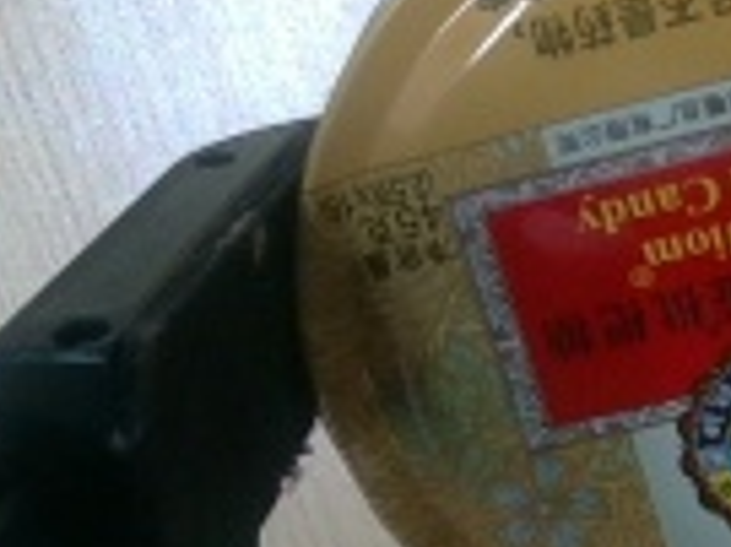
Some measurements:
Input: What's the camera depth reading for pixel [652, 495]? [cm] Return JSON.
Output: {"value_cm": 8.6}
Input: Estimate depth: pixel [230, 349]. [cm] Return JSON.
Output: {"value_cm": 8.3}
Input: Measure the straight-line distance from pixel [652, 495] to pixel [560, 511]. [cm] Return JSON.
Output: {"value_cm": 0.7}
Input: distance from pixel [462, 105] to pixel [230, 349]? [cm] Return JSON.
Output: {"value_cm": 2.2}
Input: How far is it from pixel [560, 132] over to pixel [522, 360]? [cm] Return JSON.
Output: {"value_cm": 1.7}
